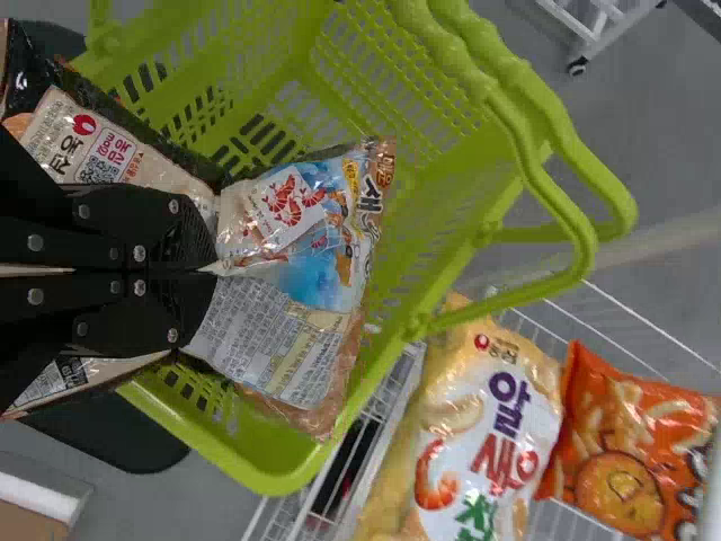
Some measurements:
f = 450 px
Which of the point at (x=486, y=473) and the point at (x=99, y=346) is at the front, depth-wise?
point at (x=99, y=346)
Camera distance of the point at (x=487, y=422)? (in cm) Leave out the unit.
38.8
How far is the point at (x=548, y=407) from me, looking through this camera? (in cm) Leave out the unit.
41.7
Judging from the image, how far is the point at (x=461, y=303) from the point at (x=487, y=422)? (in cm) Leave out the unit.
10.7
